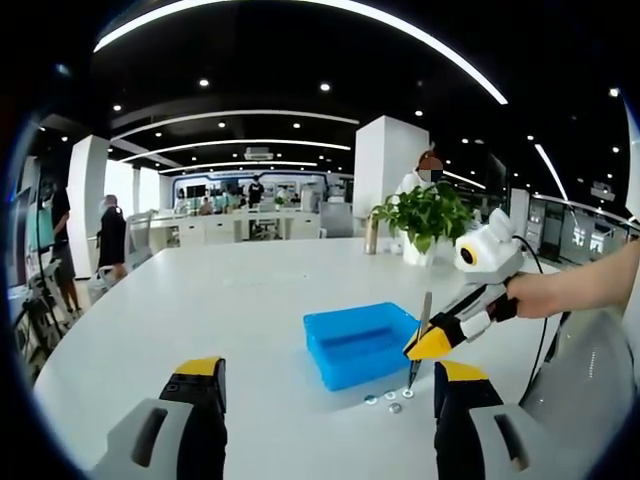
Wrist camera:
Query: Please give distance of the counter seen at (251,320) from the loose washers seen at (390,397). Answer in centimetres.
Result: The direct distance between the counter seen at (251,320) and the loose washers seen at (390,397) works out to 29.0 cm.
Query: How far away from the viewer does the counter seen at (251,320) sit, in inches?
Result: In this image, the depth of the counter seen at (251,320) is roughly 15.1 in.
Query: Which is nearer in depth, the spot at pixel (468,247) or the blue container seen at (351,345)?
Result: For the spot at pixel (468,247) versus the blue container seen at (351,345), closer to the camera is the spot at pixel (468,247).
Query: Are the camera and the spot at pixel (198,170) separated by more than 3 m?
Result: yes
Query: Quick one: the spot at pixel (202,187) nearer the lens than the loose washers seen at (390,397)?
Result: no
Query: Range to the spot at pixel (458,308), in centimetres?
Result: The camera sees the spot at pixel (458,308) at a depth of 21.8 cm.
